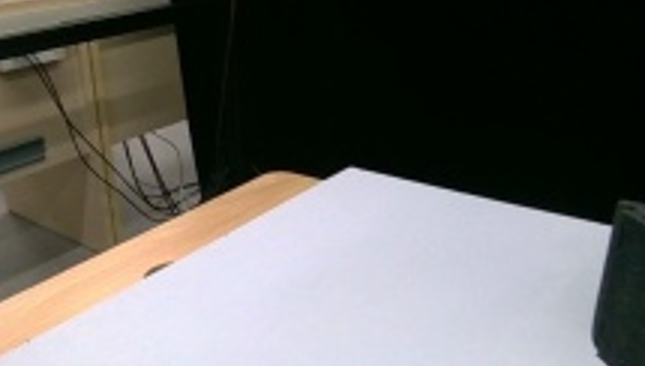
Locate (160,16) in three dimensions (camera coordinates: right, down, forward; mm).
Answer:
(-353, -363, 1382)

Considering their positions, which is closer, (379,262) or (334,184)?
(379,262)

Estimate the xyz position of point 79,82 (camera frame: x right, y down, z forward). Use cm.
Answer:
(-62.3, -25.9, 159.7)

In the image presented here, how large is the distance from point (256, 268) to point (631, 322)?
17.23 inches

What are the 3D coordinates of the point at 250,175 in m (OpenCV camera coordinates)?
(-0.189, -0.019, 1.662)

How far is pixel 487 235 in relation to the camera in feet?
1.872

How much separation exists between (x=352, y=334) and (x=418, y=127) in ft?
3.763

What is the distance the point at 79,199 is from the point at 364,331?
154.6cm

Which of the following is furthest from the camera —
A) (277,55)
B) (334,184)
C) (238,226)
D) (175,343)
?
(277,55)

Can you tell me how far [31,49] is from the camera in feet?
3.699

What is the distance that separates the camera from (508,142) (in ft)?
4.607

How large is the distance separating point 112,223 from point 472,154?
968 mm

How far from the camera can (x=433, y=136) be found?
1.526m

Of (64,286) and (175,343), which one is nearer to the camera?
(175,343)

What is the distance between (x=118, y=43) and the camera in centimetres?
168.3

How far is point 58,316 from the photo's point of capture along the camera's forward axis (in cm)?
48.2

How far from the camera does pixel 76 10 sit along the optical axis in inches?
59.30

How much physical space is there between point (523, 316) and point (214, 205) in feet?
1.092

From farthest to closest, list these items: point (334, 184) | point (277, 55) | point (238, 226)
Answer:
point (277, 55) > point (334, 184) > point (238, 226)

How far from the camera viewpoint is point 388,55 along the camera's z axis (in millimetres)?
1537

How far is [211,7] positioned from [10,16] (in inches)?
18.21

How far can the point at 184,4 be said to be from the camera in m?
1.445

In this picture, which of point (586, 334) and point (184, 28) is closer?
point (586, 334)
